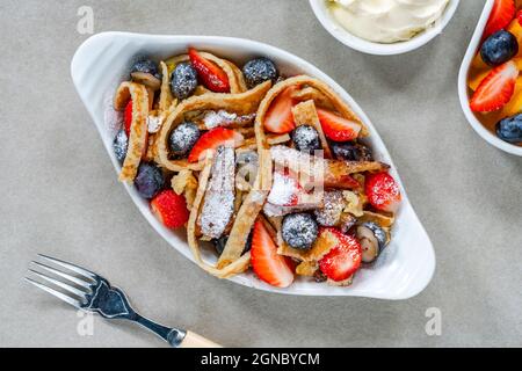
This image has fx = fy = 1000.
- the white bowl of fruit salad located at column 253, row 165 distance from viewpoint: 56.9 cm.
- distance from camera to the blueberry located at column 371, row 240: 56.9 cm.
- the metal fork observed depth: 63.2 cm.
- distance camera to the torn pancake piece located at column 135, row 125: 56.4 cm.
